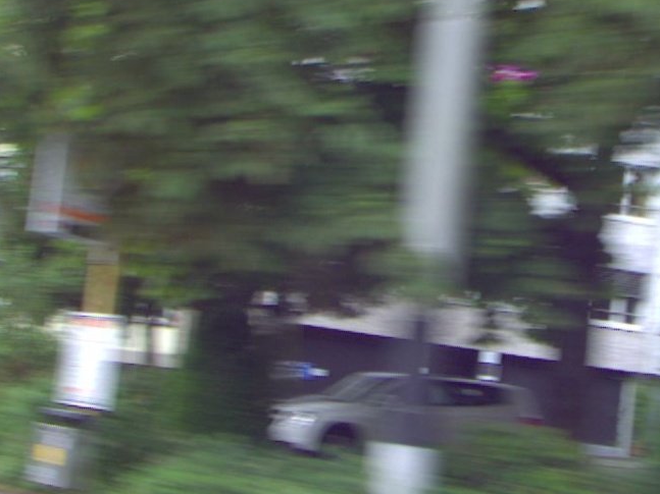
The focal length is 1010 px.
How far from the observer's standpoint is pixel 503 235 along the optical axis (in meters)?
9.60

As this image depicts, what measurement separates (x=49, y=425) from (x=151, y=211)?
319 cm

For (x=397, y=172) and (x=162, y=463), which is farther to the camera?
(x=162, y=463)

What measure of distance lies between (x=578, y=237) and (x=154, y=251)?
5741 mm

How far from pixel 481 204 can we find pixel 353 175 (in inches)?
49.9

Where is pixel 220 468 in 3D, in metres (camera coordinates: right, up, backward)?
(-1.02, -2.00, -9.45)

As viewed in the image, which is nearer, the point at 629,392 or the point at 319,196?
the point at 319,196

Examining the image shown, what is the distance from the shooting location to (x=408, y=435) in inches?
332

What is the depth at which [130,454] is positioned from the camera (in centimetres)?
1093

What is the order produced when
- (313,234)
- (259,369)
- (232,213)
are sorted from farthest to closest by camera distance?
1. (259,369)
2. (232,213)
3. (313,234)

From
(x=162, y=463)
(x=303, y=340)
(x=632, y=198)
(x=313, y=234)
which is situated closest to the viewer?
(x=632, y=198)

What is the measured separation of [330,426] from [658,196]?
952 centimetres

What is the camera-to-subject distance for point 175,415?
1225 centimetres

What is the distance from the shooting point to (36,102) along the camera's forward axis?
9.69 meters

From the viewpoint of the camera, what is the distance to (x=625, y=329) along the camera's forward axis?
27754mm

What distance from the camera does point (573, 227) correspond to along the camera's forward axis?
13301 mm

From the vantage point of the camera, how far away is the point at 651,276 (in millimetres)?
28070

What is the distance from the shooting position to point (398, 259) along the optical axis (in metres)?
8.46

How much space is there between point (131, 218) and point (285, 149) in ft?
6.92

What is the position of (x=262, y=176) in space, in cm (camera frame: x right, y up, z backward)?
(-61, 62, -988)

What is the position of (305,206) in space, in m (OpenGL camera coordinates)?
(-0.20, 0.35, -9.47)

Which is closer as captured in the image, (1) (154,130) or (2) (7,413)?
(1) (154,130)

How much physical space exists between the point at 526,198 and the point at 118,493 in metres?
5.46
